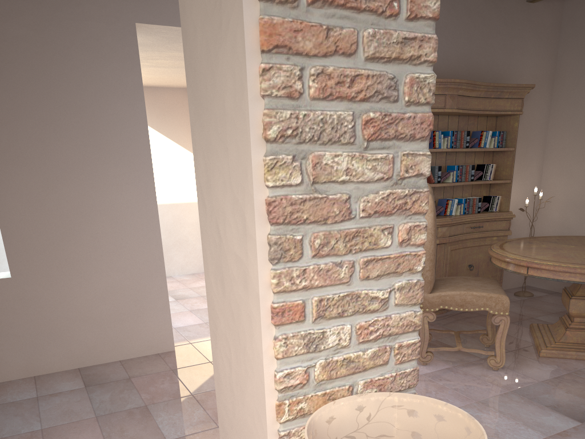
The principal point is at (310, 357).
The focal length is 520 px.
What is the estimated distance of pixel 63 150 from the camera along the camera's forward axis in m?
3.35

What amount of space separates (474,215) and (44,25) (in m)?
3.65

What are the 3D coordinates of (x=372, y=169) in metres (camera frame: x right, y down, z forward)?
(0.14, -0.42, 1.15)

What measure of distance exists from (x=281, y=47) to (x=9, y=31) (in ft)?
9.79

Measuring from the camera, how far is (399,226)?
1.24 meters

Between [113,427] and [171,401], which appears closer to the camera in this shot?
[113,427]

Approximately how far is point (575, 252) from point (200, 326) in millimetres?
3096

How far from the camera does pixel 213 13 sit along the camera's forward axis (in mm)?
1052

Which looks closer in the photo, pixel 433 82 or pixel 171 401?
pixel 433 82

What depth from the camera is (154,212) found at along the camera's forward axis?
373 centimetres

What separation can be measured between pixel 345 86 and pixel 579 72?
512cm

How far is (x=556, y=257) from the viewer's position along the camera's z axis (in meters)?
3.49

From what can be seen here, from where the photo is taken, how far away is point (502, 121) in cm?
487

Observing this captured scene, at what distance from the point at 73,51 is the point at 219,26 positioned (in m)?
2.81

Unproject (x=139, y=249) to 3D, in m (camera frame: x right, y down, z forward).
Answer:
(-1.24, -0.79, 3.75)

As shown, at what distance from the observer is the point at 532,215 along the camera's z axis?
5621 millimetres

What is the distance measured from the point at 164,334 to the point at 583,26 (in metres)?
4.78

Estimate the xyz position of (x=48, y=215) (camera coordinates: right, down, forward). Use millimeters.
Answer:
(-1723, -937, 3416)

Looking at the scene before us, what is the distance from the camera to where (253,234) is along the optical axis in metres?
1.09

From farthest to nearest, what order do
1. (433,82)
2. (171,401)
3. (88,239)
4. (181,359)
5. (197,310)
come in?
(197,310)
(181,359)
(88,239)
(171,401)
(433,82)

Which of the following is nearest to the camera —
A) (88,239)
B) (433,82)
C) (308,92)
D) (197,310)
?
(308,92)

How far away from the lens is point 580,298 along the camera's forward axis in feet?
12.4

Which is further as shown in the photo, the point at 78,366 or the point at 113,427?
the point at 78,366
